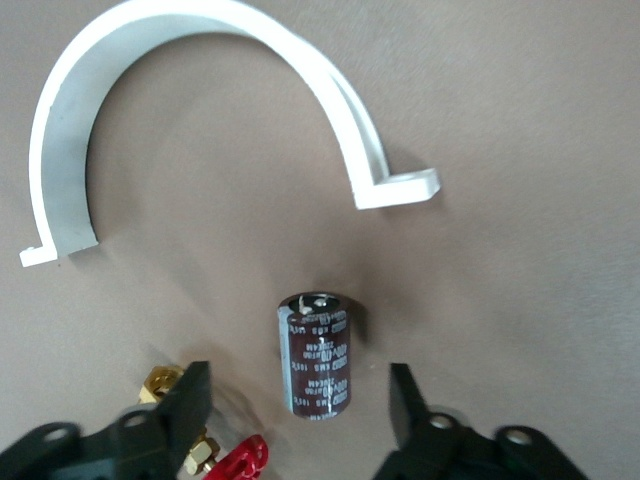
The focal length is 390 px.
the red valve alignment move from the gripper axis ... 3cm left; 4cm down
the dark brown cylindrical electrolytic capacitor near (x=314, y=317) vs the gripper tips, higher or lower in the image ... higher
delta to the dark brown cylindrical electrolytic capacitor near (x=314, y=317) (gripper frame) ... 1cm right; 3cm up; 1cm back
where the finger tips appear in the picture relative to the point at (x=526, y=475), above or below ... above
